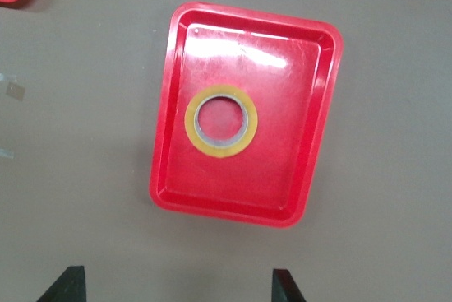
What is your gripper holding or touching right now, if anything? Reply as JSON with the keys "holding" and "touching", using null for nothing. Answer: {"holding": null, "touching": null}
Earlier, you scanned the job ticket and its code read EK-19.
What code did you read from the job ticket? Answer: EK-19
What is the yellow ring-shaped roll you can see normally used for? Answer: sticking or sealing things
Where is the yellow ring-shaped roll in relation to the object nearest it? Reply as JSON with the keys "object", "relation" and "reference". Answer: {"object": "yellow ring-shaped roll", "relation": "in", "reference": "red tray"}
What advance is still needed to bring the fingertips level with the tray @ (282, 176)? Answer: 0.389m
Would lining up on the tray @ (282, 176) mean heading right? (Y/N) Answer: Y
